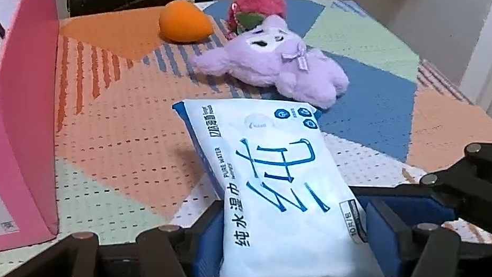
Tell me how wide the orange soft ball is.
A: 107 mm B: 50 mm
B

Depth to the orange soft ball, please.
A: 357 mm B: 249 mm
A

